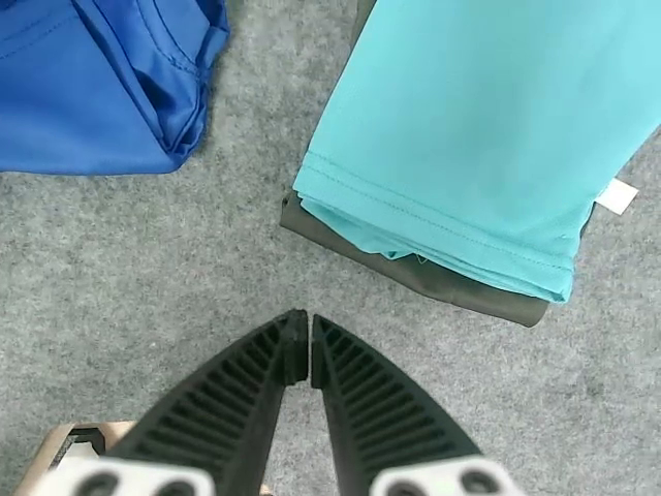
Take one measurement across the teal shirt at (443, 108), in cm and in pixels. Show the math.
Real span ≈ 13.5 cm
Edges: (344, 69), (613, 176)
Apparent span = sqrt((613 - 344)^2 + (176 - 69)^2) = 289 px
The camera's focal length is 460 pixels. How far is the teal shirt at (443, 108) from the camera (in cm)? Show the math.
Depth = focal length * real span / apparent span = 460 * 13.5 / 289 = 21.5 cm
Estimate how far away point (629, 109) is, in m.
0.211
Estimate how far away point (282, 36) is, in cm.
24.7
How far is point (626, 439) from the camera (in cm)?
32.5
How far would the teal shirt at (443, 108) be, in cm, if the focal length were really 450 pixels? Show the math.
Depth = focal length * real span / apparent span = 450 * 13.5 / 289 = 21.0 cm
